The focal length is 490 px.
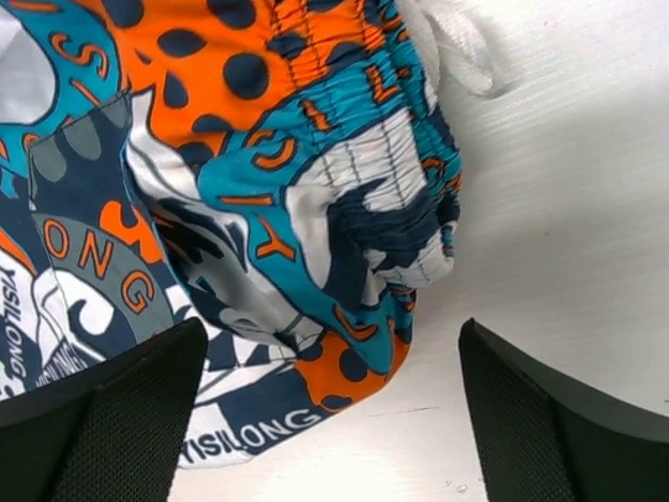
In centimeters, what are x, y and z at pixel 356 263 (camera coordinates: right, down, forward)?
(0.7, 0.4, 14.9)

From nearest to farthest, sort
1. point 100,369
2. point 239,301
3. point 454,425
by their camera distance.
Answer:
point 100,369, point 239,301, point 454,425

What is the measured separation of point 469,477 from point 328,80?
0.706 ft

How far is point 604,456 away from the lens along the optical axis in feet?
0.208

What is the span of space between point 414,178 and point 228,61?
5.8cm

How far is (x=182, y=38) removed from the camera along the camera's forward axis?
133mm

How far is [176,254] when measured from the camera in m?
0.156

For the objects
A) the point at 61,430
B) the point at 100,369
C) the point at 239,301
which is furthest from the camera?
the point at 239,301

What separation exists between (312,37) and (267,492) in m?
0.278

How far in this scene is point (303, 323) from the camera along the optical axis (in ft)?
0.503

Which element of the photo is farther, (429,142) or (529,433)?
(429,142)

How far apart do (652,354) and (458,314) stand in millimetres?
79

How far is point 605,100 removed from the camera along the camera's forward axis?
16.1 cm

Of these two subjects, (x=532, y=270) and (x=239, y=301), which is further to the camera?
(x=532, y=270)

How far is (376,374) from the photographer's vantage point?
0.163m

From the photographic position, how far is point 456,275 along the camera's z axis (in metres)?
0.203

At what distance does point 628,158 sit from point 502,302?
72 millimetres

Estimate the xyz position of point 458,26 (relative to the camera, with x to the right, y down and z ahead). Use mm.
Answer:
(42, -76, 167)

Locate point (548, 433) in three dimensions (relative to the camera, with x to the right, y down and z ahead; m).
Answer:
(0.037, 0.032, 0.081)

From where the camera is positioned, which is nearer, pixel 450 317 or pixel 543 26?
pixel 543 26

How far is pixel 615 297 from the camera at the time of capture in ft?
0.608

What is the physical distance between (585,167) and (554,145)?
14mm

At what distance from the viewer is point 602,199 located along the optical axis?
17.3 centimetres
